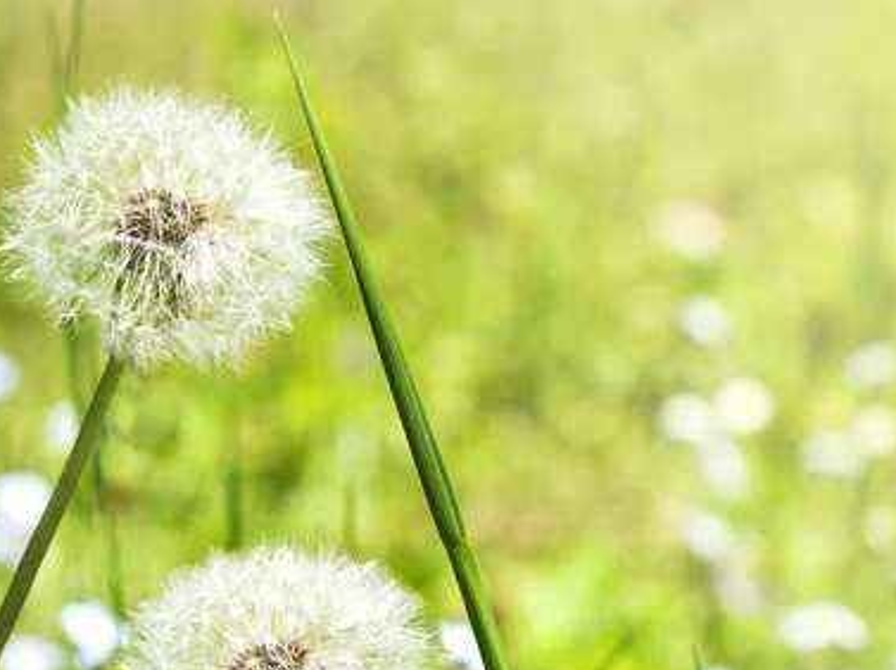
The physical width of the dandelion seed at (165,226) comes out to 43 millimetres.
